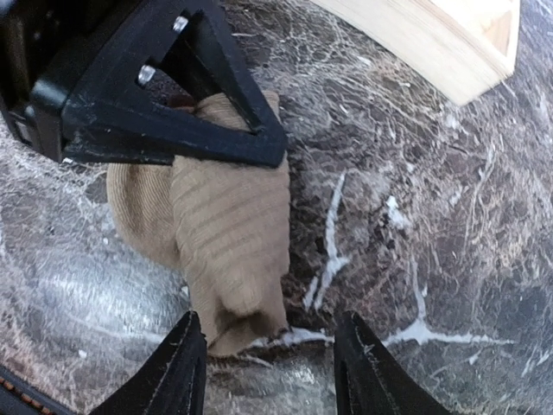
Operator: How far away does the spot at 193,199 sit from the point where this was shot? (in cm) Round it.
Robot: Approx. 10 cm
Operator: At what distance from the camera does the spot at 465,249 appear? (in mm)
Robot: Approx. 153 mm
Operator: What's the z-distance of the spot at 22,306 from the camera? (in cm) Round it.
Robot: Approx. 12 cm
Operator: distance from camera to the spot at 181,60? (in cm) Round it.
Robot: Approx. 10 cm
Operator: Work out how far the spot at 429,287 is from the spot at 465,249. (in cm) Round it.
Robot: Approx. 4 cm
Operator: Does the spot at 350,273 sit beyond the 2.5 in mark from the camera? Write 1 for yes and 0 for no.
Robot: 1
